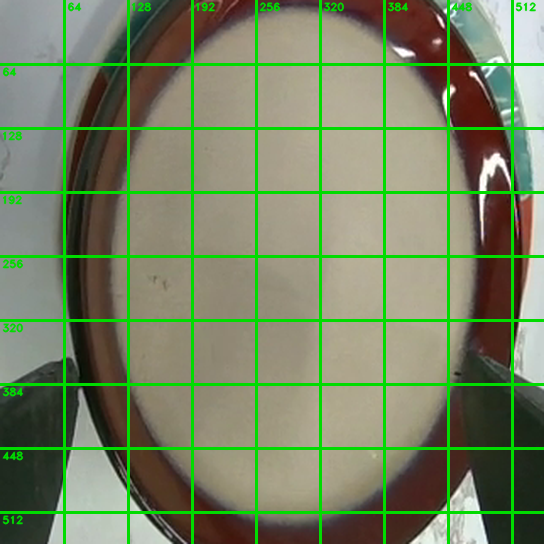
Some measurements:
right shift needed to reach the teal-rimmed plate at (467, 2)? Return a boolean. true
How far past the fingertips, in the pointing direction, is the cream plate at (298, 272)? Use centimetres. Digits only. 6.8
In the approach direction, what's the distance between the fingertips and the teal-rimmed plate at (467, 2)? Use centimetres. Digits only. 17.0
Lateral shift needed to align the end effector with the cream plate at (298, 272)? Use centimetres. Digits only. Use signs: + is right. 1.0
